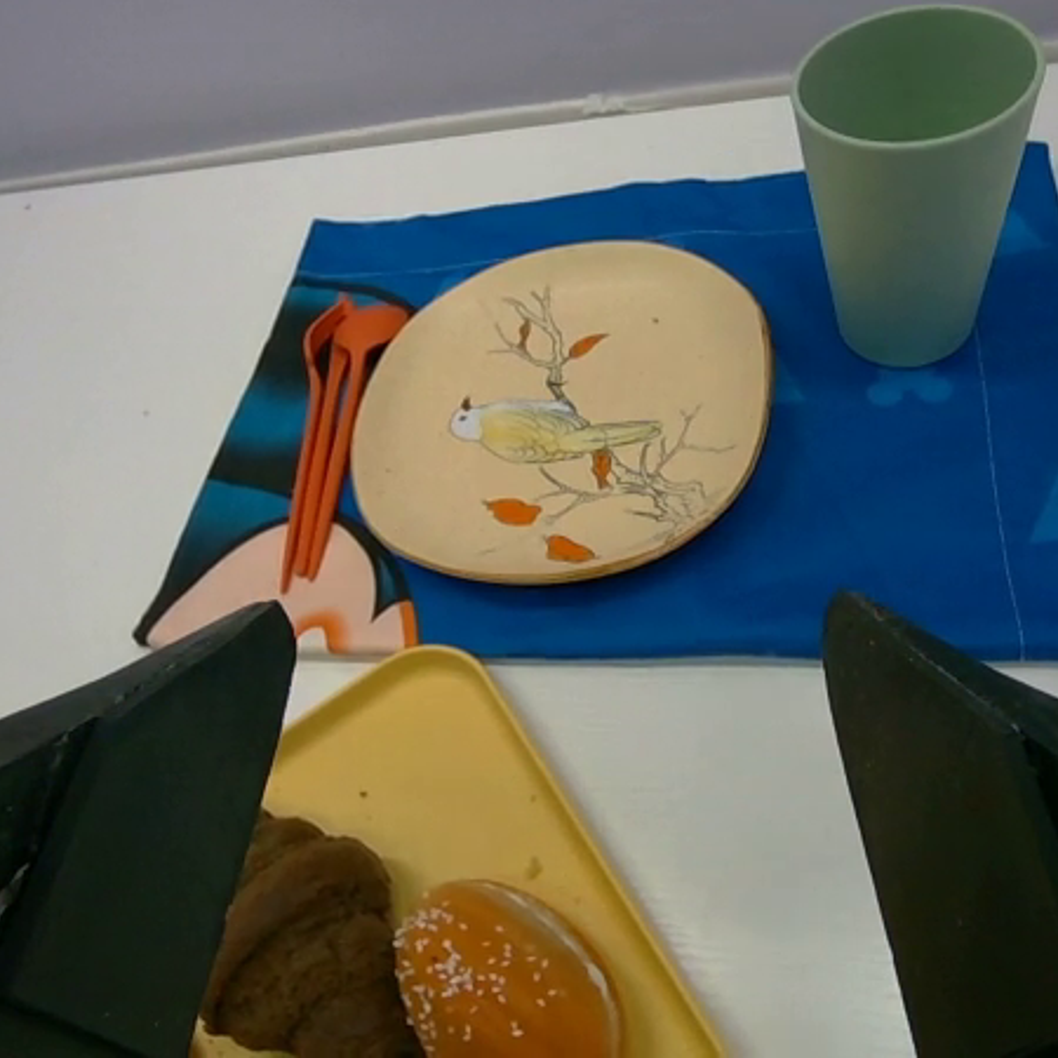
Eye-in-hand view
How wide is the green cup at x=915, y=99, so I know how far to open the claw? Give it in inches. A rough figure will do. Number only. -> 3
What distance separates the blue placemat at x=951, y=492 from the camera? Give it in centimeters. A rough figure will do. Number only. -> 37
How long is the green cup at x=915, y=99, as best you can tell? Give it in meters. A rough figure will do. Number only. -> 0.14
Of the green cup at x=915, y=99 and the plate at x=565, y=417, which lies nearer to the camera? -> green cup
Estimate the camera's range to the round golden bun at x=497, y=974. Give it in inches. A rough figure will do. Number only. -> 11
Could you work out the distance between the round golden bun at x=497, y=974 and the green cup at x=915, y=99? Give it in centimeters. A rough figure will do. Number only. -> 35
